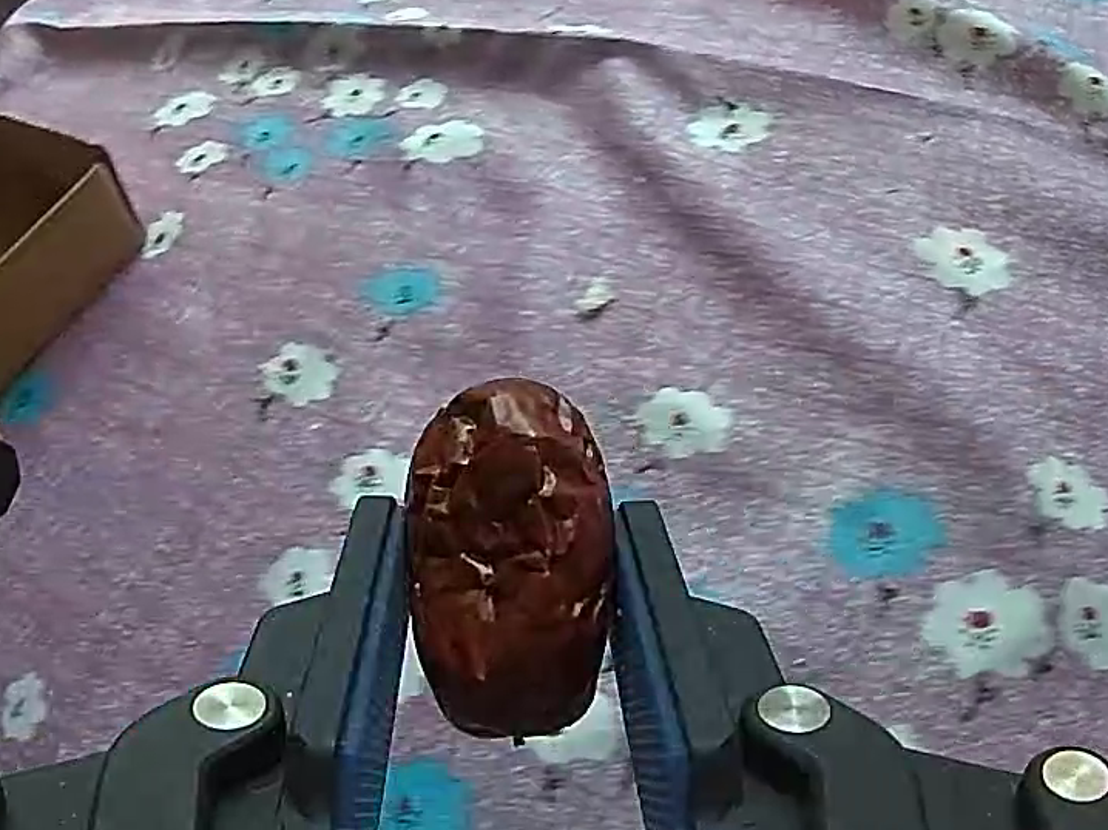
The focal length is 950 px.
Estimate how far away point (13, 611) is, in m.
0.217
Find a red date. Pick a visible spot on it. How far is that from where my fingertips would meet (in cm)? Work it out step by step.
Where the fingertips would meet: at (503, 540), depth ≈ 12.9 cm
Red date: at (510, 574), depth ≈ 10.2 cm
Ahead = object depth − fingertip depth = 10.2 − 12.9 = -2.7 cm
Right of the fingertips ≈ 0.1 cm
Down from the fingertips ≈ -0.4 cm
Distance = √(ahead² + right² + down²) = √((-2.7)² + 0.1² + (-0.4)²) = 2.7 cm
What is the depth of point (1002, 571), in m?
0.166
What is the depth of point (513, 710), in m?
0.099
